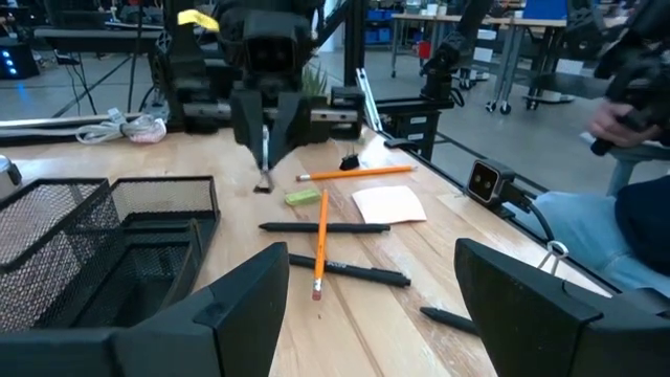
The approach depth from the fingertips to the orange pencil seen at <321, 236> is about 8.4 inches.
In the photo, the orange pencil seen at <321, 236> is found to the left of the gripper.
